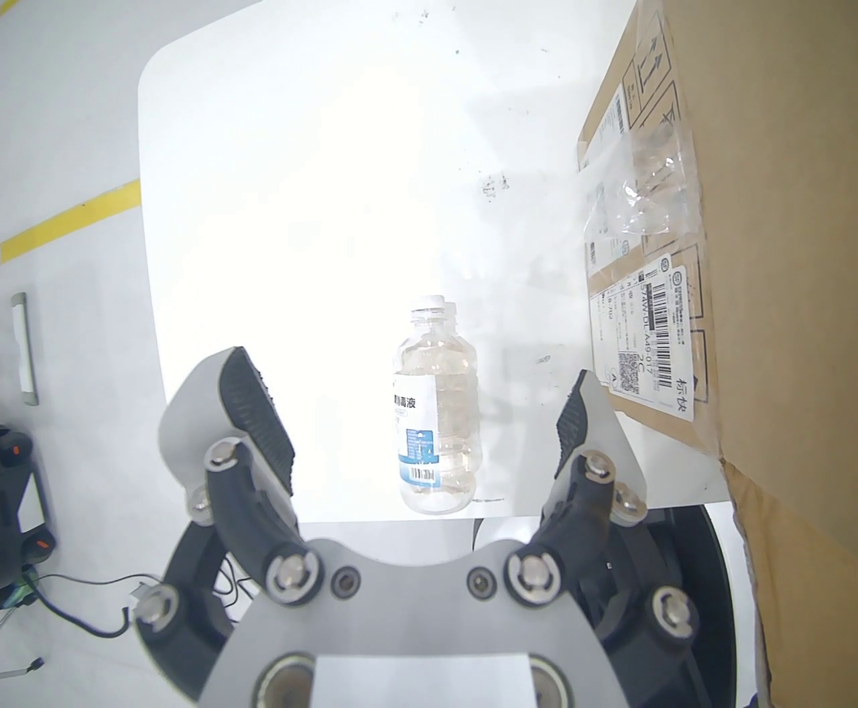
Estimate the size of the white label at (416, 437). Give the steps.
Physical size ≈ 8.9 cm
Edge pixels: (413, 375), (420, 486)
Apparent size = √((420 − 413)² + (486 − 375)²) = 111 px
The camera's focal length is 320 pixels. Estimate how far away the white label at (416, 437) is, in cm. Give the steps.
Depth = focal length × physical size / apparent size = 320 × 8.9 / 111 = 25.7 cm
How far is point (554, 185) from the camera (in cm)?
28.6
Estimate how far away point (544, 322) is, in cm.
29.5
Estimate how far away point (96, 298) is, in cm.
128.1
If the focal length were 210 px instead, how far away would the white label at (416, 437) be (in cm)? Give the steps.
Depth = focal length × physical size / apparent size = 210 × 8.9 / 111 = 16.8 cm
